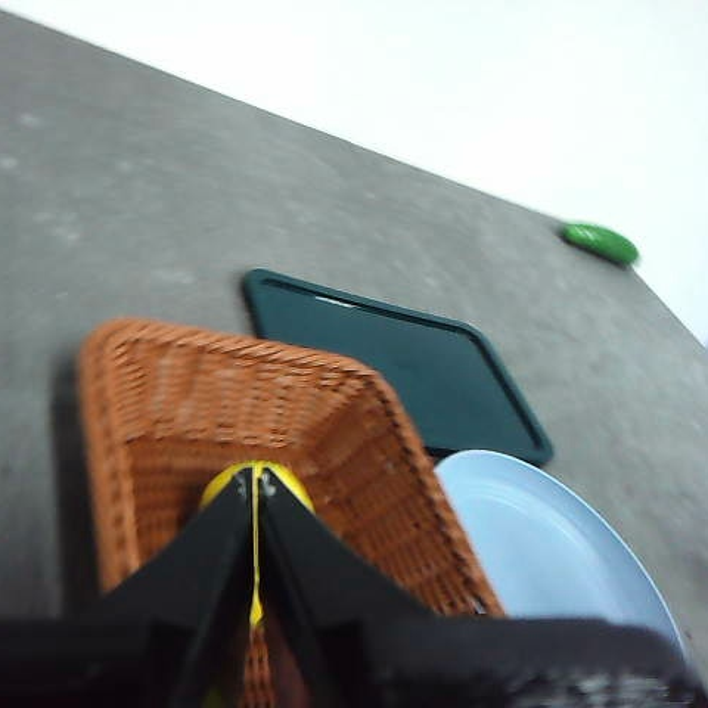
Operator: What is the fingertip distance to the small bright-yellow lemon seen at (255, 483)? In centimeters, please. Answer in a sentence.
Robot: The separation between the fingertips and the small bright-yellow lemon seen at (255, 483) measures 0.6 centimeters.
